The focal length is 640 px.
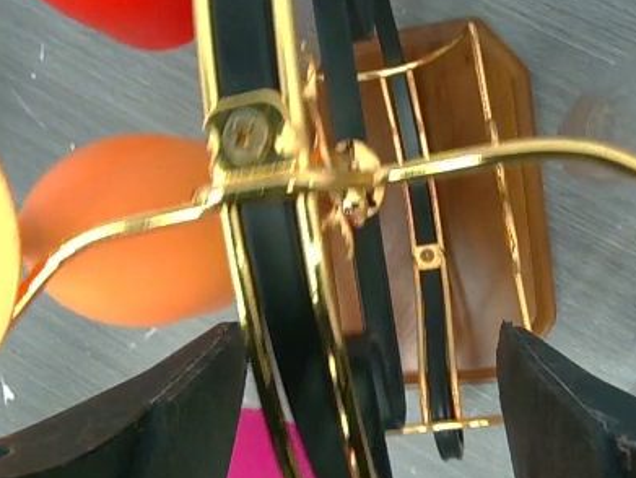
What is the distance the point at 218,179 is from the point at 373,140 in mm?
280

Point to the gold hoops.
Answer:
[244, 122]

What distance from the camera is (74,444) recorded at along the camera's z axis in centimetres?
8.0

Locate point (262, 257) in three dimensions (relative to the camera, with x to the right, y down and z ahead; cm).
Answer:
(-0.9, 0.3, 11.3)

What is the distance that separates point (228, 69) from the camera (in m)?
0.112

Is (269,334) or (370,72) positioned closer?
(269,334)

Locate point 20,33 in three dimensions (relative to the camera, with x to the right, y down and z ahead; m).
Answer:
(-0.203, -0.141, 0.460)

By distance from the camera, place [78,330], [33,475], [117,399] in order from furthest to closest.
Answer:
[78,330]
[117,399]
[33,475]

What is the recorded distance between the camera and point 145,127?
0.439m

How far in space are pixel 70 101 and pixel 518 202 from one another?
0.306 metres

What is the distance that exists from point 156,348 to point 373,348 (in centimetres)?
31.0

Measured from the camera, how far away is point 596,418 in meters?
0.084

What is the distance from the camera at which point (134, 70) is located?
0.438m

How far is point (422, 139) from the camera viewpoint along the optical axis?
0.364 m

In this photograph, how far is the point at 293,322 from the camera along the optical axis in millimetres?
116

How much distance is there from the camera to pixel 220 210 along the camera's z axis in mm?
113

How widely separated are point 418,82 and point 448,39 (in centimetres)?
3.0
